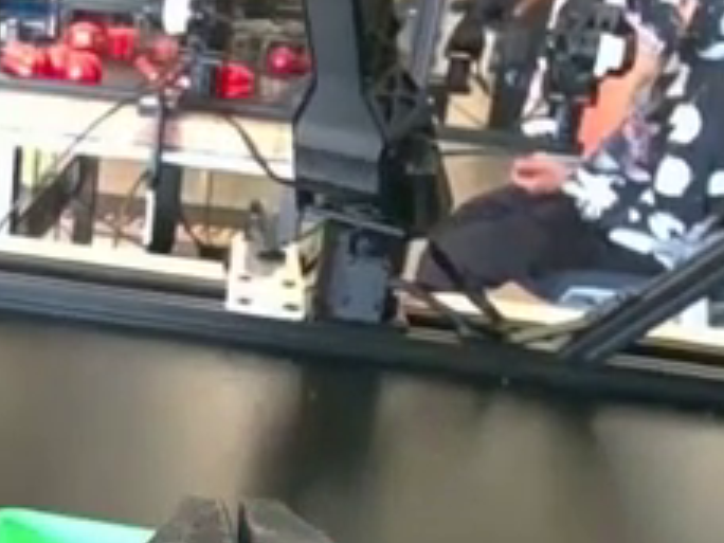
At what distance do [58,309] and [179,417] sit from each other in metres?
0.16

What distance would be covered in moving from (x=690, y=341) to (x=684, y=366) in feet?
0.18

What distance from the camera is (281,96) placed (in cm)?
175.0

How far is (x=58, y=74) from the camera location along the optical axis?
1.73 m

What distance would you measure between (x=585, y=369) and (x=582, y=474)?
0.460ft

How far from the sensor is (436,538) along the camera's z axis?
1.475ft

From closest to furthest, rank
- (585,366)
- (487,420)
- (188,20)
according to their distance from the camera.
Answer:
(487,420)
(585,366)
(188,20)

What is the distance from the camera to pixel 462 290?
2.340ft

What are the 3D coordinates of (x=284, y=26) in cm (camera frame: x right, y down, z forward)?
(-14.3, -42.2, 184.4)

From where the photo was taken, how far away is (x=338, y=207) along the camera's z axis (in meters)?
0.65

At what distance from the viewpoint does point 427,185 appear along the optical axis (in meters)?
0.65

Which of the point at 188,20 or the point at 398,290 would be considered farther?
the point at 188,20

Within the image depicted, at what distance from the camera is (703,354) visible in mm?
731

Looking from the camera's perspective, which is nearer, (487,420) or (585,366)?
(487,420)

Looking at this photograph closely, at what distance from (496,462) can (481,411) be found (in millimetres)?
63

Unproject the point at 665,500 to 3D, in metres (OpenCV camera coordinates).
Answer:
(0.145, 0.113, 0.533)

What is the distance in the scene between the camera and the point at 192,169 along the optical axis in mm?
1666

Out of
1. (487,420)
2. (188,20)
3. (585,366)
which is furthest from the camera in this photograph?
(188,20)

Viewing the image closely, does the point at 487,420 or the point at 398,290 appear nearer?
the point at 487,420

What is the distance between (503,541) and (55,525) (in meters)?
0.23

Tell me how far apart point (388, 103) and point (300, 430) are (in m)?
0.20

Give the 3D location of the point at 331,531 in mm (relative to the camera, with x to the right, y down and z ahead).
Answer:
(-13, 111, 437)

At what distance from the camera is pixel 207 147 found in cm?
165.6
